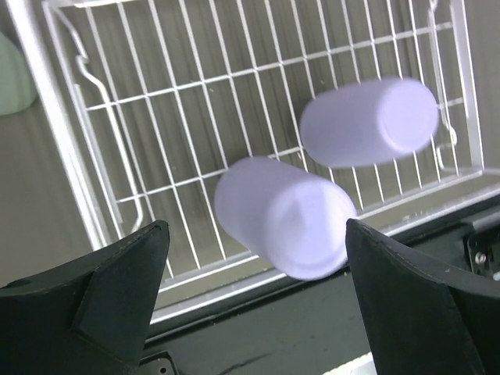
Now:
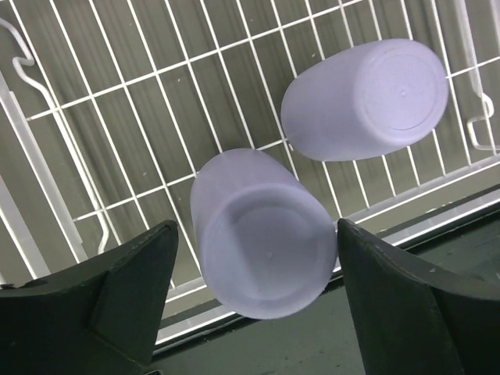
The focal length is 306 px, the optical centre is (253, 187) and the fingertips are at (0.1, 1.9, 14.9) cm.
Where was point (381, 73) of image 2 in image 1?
[396, 100]
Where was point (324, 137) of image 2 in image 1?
[342, 146]
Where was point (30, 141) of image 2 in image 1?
[89, 128]
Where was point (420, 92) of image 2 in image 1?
[421, 117]
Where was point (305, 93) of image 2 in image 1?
[329, 111]
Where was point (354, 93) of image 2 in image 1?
[376, 113]
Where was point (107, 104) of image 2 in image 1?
[154, 104]
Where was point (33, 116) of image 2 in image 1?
[90, 108]
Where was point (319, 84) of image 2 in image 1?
[342, 105]
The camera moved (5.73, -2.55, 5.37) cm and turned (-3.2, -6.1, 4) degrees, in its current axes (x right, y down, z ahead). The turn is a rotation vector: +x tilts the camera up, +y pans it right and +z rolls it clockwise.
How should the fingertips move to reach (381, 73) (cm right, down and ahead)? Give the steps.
Same point in image 1: (396, 100)
Lens distortion: small
Corrected for the turn = (396, 100) rotated by (3.2, 6.1, -4) degrees = (433, 64)
Disparity in x = 433 − 381 = 52 px
Pixels from centre = 433 − 253 = 180 px
Depth = (focal length × move right − pixels from centre × move ahead) ÷ disparity = (306 × 5.73 − 180 × 5.37) ÷ 52 = (1753.38 − 966.6) ÷ 52 = 786.78 ÷ 52 = 15.1 cm
Right of the camera = (x − centre x) × depth ÷ focal length = (381 − 253) × 15.1 ÷ 306 = 6.3 cm
Down from the camera = (y − centre y) × depth ÷ focal length = (73 − 187) × 15.1 ÷ 306 = -5.6 cm
Offset = (right, down, depth) − fingertips = (6.3, -5.6, 15.1) − (0.1, 1.9, 14.9) = (6.2, -7.5, 0.2) cm
If I closed now, would that point be between the fingertips? no
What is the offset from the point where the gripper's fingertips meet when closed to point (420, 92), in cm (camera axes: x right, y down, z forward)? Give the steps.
Same point in image 1: (421, 117)
Lens distortion: small
Corrected for the turn = (421, 117) rotated by (3.2, 6.1, -4) degrees = (463, 79)
Disparity in x = 463 − 420 = 43 px
Pixels from centre = 463 − 253 = 210 px
Depth = (focal length × move right − pixels from centre × move ahead) ÷ disparity = (306 × 5.73 − 210 × 5.37) ÷ 43 = (1753.38 − 1127.7) ÷ 43 = 625.68 ÷ 43 = 14.6 cm
Right of the camera = (x − centre x) × depth ÷ focal length = (420 − 253) × 14.6 ÷ 306 = 8.0 cm
Down from the camera = (y − centre y) × depth ÷ focal length = (92 − 187) × 14.6 ÷ 306 = -4.5 cm
Offset = (right, down, depth) − fingertips = (8.0, -4.5, 14.6) − (0.1, 1.9, 14.9) = (7.9, -6.4, -0.3) cm
If I closed now, would that point be between the fingertips? no
